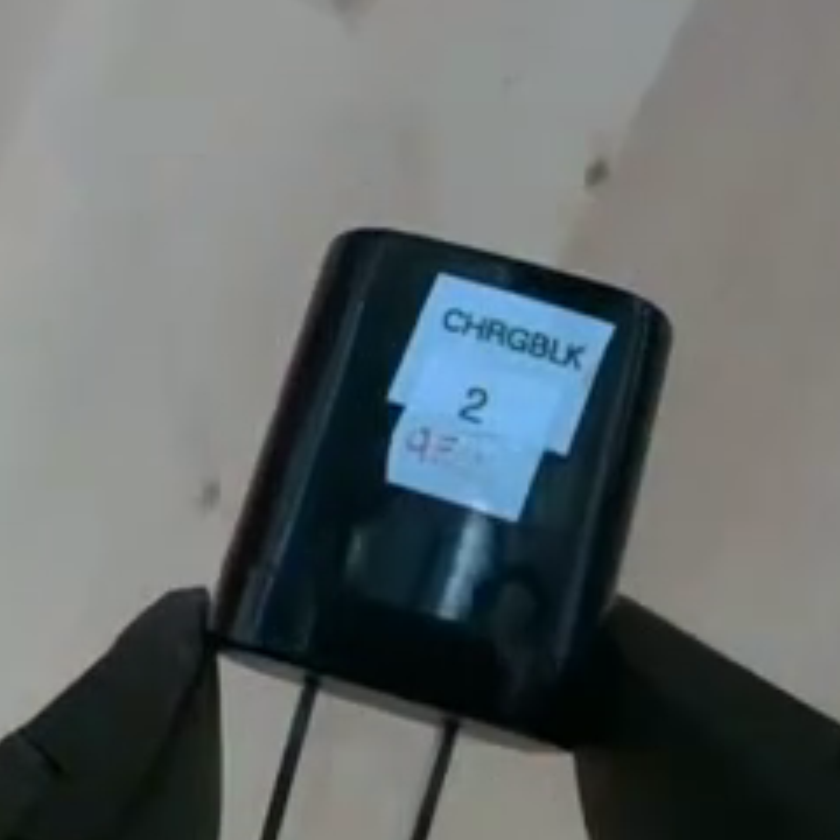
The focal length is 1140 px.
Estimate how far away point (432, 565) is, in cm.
9.1
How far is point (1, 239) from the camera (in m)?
0.19
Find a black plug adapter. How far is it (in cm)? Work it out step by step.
Location: (421, 568)
Opposite edges: (238, 527), (596, 626)
Size in the image = √((596 - 238)² + (626 - 527)²) = 371 px
Actual size ≈ 3.0 cm
Distance from the camera = focal length × actual size / size in the image = 1140 × 3.0 / 371 = 9.2 cm
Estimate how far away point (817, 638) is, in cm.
20.1
